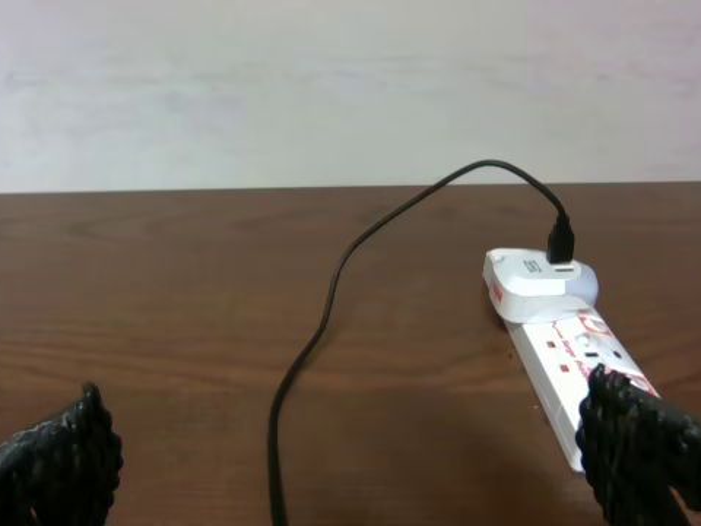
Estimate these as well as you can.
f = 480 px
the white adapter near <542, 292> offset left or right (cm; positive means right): 14.0
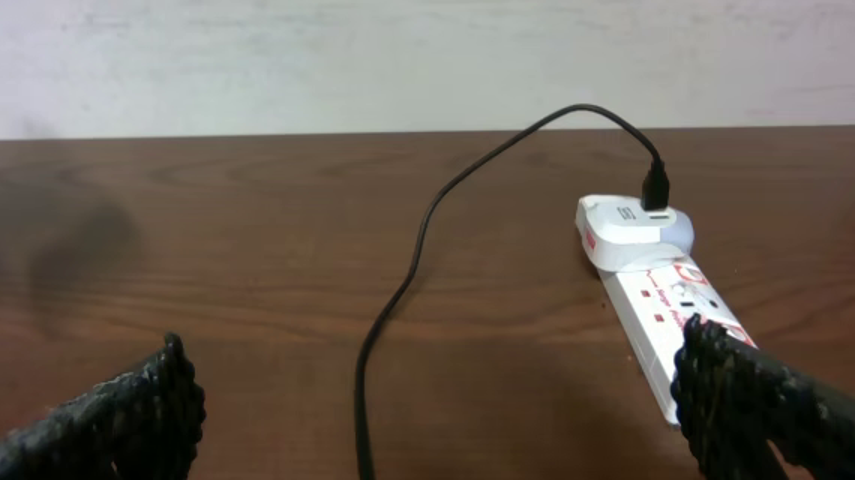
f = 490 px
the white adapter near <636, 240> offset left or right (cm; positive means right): 14.0
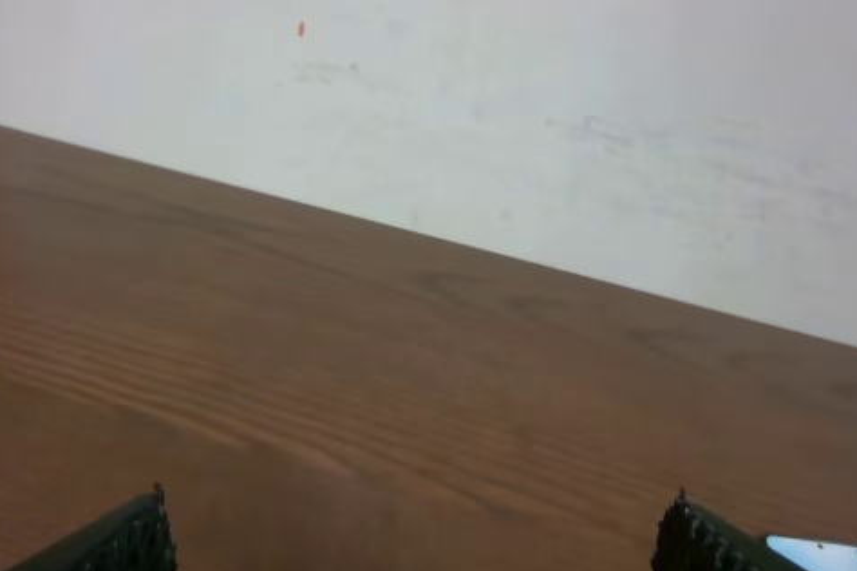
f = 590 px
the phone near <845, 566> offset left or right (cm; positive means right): 24.0
